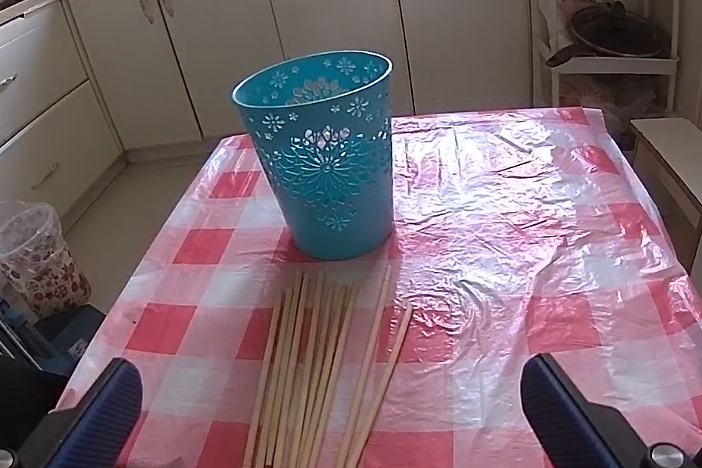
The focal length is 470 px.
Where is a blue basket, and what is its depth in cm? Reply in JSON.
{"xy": [316, 116], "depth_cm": 32.7}
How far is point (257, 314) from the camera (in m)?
0.39
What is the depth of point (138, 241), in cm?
130.3
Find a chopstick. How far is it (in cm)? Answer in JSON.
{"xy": [405, 321], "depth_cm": 34.8}
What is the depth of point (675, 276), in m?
0.30
